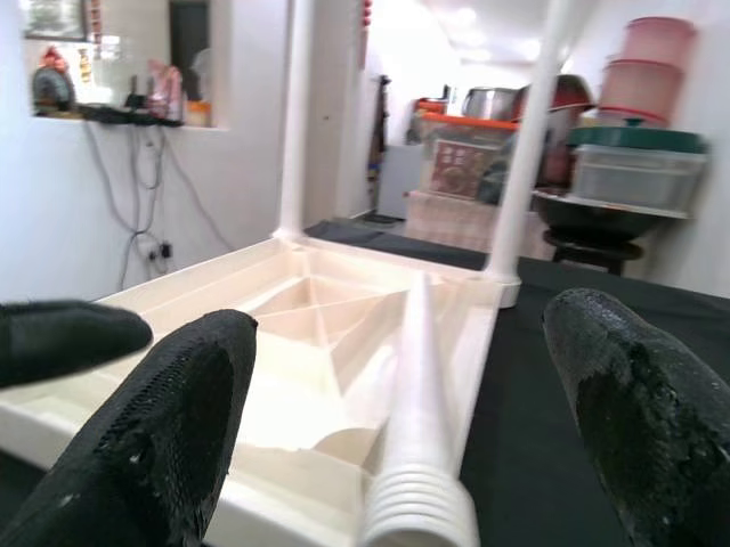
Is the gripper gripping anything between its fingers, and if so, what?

No, nothing is clearly gripped

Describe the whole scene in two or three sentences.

Dark, textured gripper fingers frame a cream plastic frame with upright white poles, set on a black surface. Behind it is a white-walled room with stacked containers and cookware on the right. On the left, cables hang down the wall from a ledge holding assorted items.

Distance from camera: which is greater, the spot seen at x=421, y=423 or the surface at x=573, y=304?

The spot seen at x=421, y=423

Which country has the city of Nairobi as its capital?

Nairobi is the capital of Kenya.

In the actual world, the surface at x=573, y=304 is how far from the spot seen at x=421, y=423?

16.1cm

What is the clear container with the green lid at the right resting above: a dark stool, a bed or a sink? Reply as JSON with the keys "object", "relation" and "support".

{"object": "clear container with green lid", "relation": "above", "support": "dark stool"}

